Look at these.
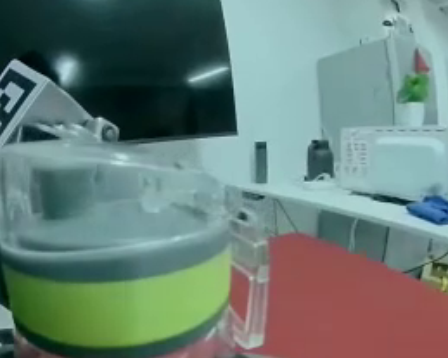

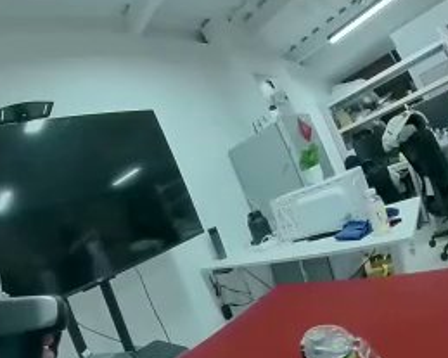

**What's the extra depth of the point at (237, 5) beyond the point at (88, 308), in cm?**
~159.9 cm

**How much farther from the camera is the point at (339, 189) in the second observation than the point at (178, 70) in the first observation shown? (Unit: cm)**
37.4 cm

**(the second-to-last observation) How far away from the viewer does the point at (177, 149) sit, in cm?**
~136.1 cm

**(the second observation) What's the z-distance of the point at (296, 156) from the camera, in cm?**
~192.1 cm

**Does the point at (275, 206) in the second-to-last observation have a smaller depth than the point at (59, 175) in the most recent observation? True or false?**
false

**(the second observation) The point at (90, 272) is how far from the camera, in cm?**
~84.7 cm

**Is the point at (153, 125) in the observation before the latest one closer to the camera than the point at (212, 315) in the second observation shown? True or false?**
true

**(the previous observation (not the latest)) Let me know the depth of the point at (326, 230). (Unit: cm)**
~176.4 cm

